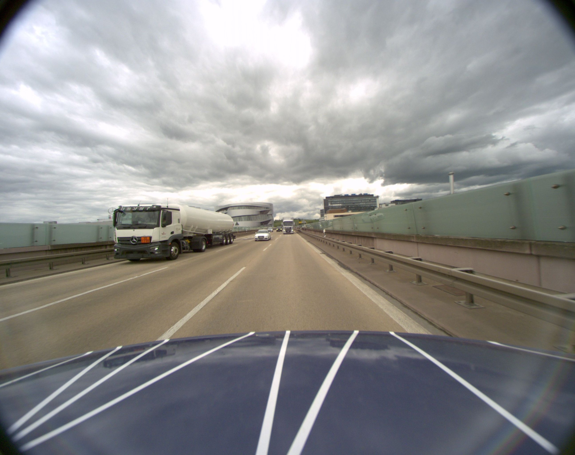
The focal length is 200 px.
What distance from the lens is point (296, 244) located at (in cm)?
1885

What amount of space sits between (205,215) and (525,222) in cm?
1640

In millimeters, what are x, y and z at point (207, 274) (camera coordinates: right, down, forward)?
(-3118, 1714, 7761)

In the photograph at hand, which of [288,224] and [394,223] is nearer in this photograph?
[394,223]

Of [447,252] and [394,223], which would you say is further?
[394,223]

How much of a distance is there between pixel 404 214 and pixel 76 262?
15589 millimetres

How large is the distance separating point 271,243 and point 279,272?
44.1ft

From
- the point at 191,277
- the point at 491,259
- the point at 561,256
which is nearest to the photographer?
the point at 561,256

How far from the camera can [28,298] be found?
18.1 feet

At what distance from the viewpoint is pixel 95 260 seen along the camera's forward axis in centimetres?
1158

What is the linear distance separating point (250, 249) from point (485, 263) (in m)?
14.0

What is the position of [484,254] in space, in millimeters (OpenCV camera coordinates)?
(3836, 476, 3955)

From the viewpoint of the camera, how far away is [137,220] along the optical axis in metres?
11.0

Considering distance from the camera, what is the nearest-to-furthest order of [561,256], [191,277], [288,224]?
[561,256]
[191,277]
[288,224]

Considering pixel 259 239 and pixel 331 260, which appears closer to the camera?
pixel 331 260

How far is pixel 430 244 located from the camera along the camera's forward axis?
18.0 feet

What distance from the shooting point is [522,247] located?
3.46 metres

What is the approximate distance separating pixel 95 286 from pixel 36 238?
574 centimetres

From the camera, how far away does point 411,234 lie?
21.3ft

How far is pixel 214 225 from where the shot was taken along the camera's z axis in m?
17.0

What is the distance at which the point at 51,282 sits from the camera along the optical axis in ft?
23.7

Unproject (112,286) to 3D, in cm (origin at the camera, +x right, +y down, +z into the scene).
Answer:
(-565, 180, 647)

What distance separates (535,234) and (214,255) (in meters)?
13.5
